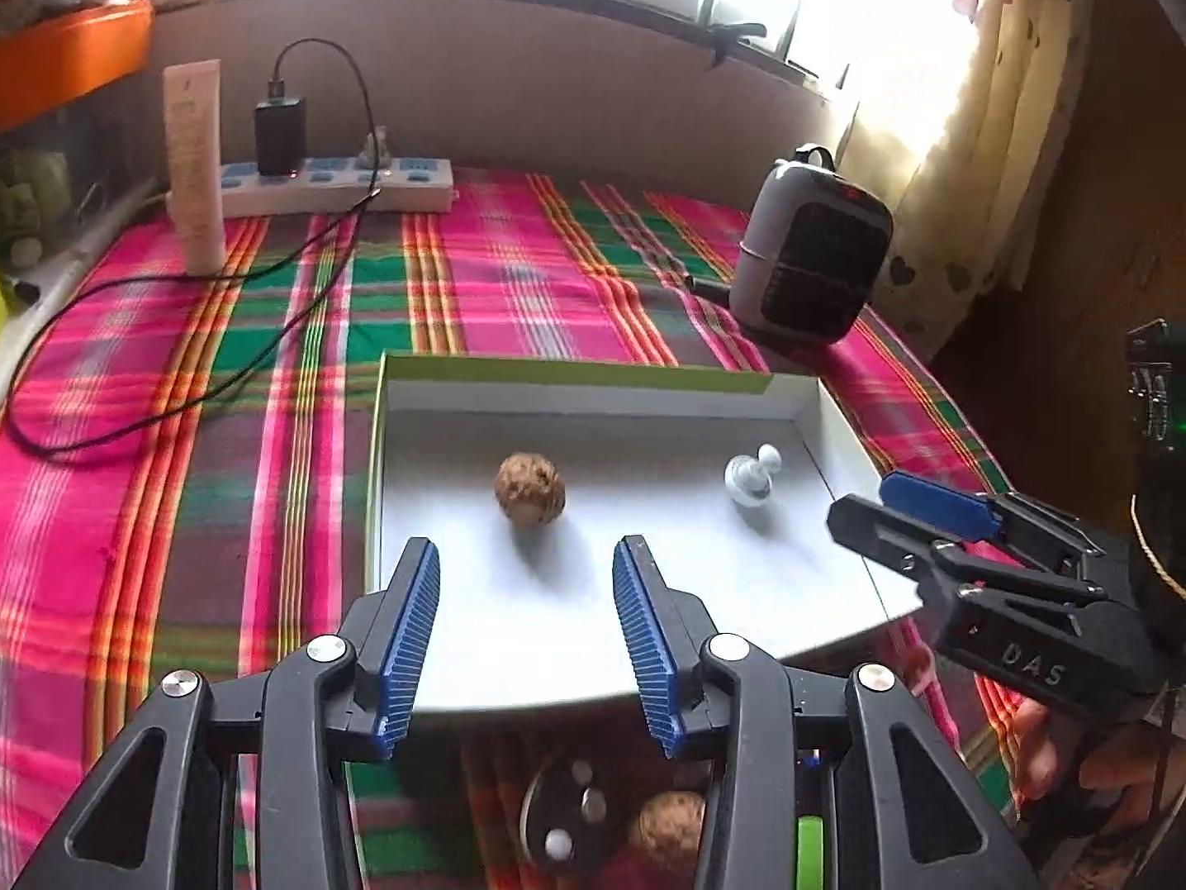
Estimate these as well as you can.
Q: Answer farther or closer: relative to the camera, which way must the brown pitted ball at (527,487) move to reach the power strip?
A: Farther
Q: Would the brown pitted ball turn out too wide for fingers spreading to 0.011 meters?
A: Yes
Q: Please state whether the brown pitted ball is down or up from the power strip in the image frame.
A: Down
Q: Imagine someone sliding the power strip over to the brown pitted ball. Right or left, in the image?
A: Right
